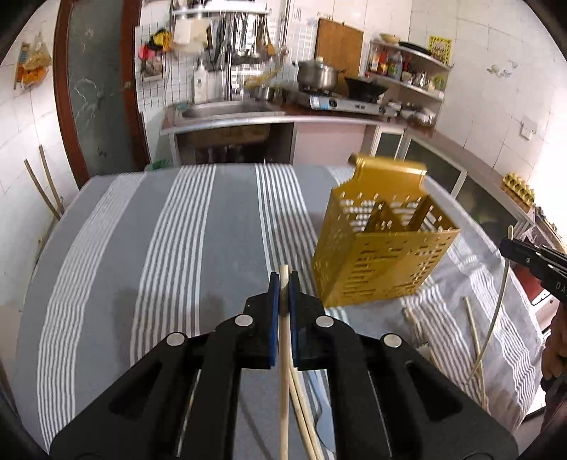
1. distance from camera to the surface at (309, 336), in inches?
Roughly 2.7 in
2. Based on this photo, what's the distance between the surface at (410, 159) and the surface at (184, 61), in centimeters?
Roughly 165.1 cm
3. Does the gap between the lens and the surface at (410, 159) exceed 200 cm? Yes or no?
No
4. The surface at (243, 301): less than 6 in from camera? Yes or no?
No
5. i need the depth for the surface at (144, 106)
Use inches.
Roughly 39.7 in
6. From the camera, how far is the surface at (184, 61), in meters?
Roughly 0.933 m
